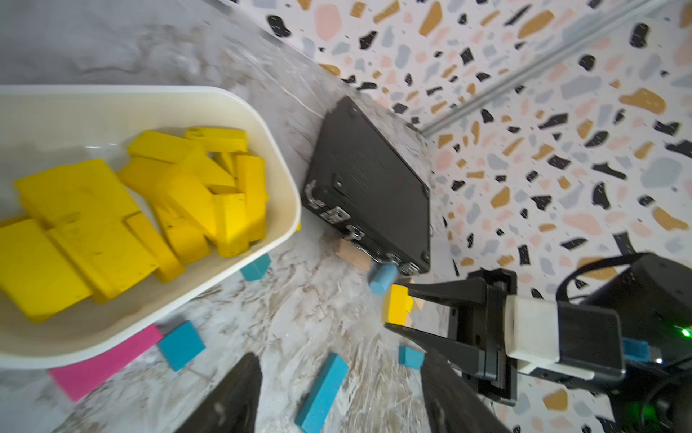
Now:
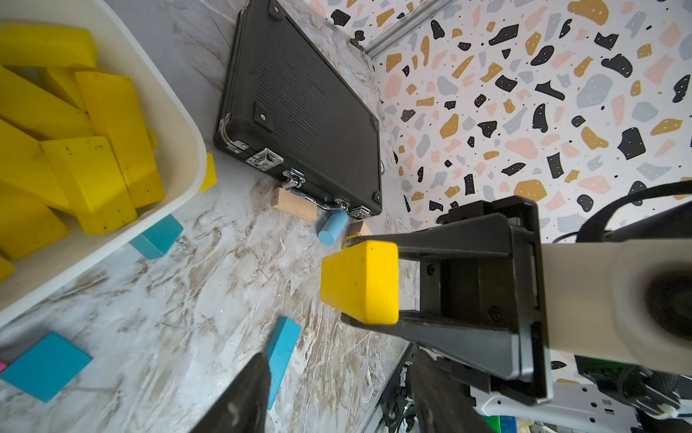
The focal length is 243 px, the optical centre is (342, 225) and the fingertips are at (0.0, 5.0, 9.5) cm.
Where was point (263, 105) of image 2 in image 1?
[340, 176]
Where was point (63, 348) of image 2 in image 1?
[191, 334]
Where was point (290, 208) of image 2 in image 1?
[348, 256]
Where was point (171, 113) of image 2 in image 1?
[282, 179]
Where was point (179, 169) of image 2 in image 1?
[279, 216]
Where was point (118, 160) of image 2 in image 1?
[246, 209]
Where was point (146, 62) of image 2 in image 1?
[275, 149]
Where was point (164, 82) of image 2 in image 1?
[283, 161]
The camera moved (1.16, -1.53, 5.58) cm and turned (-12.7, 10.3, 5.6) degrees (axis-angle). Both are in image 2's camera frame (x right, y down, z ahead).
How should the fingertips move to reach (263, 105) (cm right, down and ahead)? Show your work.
Same point in image 1: (340, 176)
Lens distortion: small
With the camera's turn undone = (340, 176) rotated by (12.7, -10.3, -5.6) degrees = (286, 117)
Shift in x = 286 − 263 = 23 px
Pixels from centre = 286 − 342 = -56 px
Depth = (focal length × move right − pixels from centre × move ahead) ÷ shift = (243 × 1.16 − (-56) × 5.58) ÷ 23 = (281.88 − (-312.48)) ÷ 23 = 594.36 ÷ 23 = 25.8 cm
Right of the camera ≈ -8.4 cm
Down from the camera ≈ -11.9 cm
From the fingertips = (right, down, depth) − fingertips = (-8.4, -11.9, 25.8) − (0.0, 5.0, 9.5) = (-8.4, -16.9, 16.3) cm
Between the fingers? no
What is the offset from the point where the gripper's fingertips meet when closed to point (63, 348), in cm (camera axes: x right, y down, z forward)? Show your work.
Same point in image 1: (191, 334)
Lens distortion: small
With the camera's turn undone = (191, 334) rotated by (12.7, -10.3, -5.6) degrees = (149, 301)
Shift in x = 149 − 63 = 86 px
Pixels from centre = 149 − 342 = -193 px
Depth = (focal length × move right − pixels from centre × move ahead) ÷ shift = (243 × 1.16 − (-193) × 5.58) ÷ 86 = (281.88 − (-1076.94)) ÷ 86 = 1358.82 ÷ 86 = 15.8 cm
Right of the camera ≈ -18.2 cm
Down from the camera ≈ 7.4 cm
From the fingertips = (right, down, depth) − fingertips = (-18.2, 7.4, 15.8) − (0.0, 5.0, 9.5) = (-18.2, 2.4, 6.3) cm
Between the fingers? no
